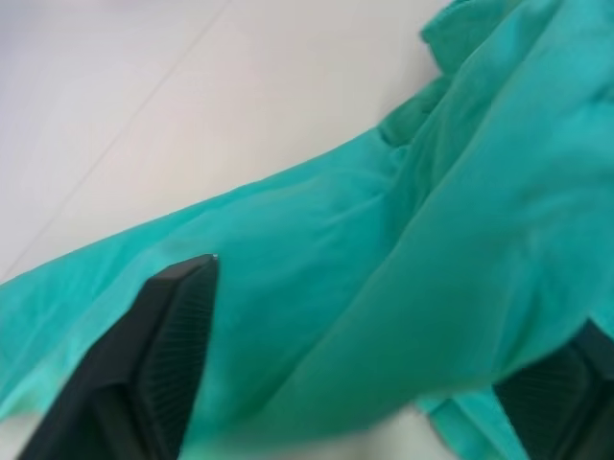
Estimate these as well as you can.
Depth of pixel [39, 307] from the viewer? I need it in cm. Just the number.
19.7
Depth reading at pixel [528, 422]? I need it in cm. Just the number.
7.3
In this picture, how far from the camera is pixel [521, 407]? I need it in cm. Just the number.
7.4
